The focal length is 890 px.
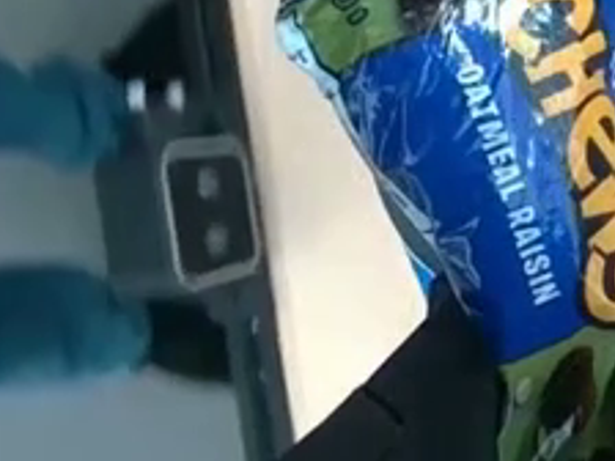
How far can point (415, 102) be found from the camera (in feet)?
0.253

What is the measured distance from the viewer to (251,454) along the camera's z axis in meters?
0.336

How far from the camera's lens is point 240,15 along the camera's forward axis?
1.041 feet

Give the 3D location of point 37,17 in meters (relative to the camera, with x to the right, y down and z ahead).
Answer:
(-0.386, -0.314, 1.384)

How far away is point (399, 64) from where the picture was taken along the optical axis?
0.252ft

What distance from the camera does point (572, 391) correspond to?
8.2cm

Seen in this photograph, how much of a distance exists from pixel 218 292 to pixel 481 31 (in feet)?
0.760

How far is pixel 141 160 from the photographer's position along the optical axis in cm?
28.0

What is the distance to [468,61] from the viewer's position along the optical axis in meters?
0.075

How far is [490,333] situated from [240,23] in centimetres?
25.2

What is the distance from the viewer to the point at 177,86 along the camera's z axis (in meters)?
0.313

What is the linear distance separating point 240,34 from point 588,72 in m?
0.252

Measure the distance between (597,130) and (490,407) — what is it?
0.026 m

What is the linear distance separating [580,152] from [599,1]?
0.55 inches

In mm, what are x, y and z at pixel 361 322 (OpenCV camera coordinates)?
(20, 31, 311)

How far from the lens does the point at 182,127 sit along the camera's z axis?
29.4 centimetres

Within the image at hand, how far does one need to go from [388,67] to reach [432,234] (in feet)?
0.051

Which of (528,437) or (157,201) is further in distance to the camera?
(157,201)

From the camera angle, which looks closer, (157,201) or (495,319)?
(495,319)

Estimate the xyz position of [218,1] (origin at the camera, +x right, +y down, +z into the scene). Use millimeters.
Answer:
(-30, -81, 320)
